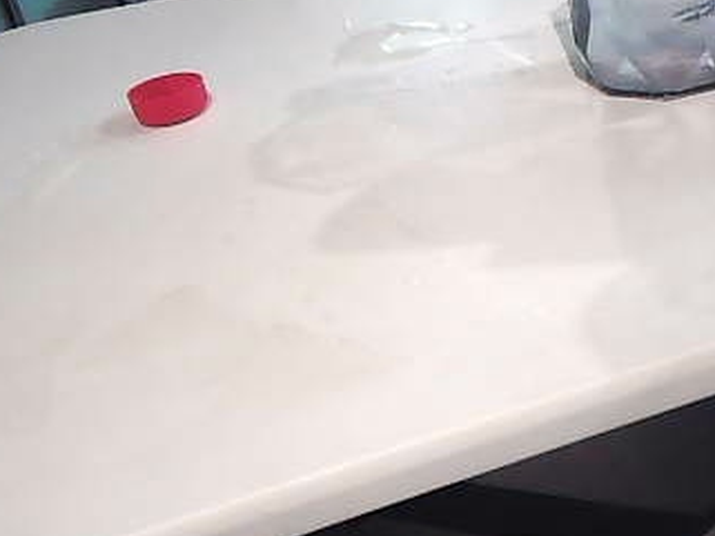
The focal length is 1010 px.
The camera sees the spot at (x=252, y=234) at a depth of 13.8 inches.
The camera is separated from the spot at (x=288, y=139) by 16.4 inches.
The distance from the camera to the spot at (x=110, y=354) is 12.0 inches.
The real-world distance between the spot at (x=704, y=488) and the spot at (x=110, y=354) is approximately 17.8 inches.
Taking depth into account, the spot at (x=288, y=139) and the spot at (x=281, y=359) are 6.1 inches apart.
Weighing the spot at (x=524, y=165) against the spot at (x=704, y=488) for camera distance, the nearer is the spot at (x=524, y=165).
